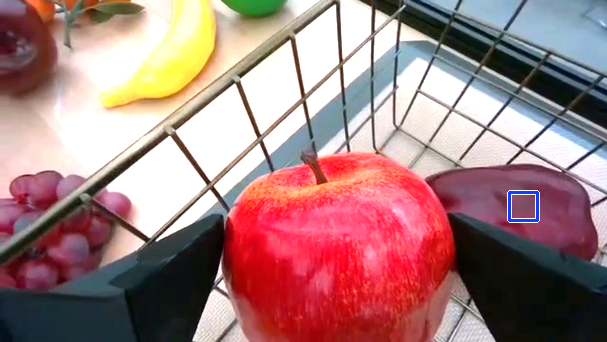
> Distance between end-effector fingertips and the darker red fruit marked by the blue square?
Approximately 0.100 m.
